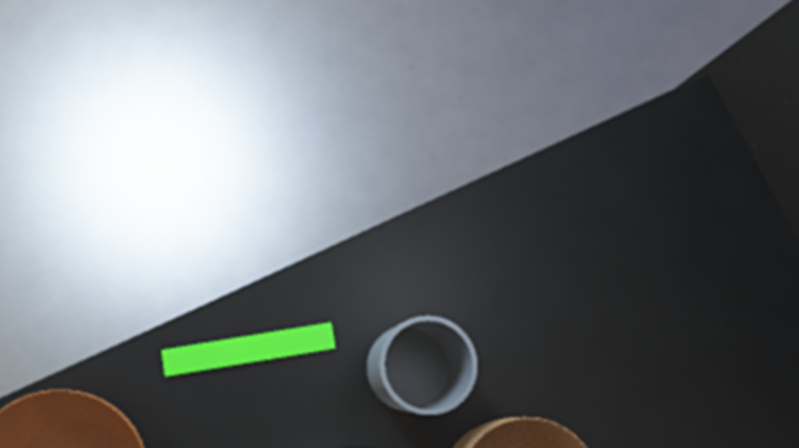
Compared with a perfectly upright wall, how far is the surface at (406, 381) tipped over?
90 deg.

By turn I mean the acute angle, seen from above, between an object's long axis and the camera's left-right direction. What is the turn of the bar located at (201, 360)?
10 deg.

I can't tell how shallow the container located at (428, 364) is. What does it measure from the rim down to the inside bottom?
12.3 cm.

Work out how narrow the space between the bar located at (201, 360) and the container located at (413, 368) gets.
4.0 cm.

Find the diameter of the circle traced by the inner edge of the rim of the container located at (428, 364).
8.9 cm.

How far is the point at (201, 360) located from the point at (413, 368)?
24.0 cm.

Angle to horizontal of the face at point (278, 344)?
0 deg.

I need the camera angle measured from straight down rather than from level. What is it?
13 deg.

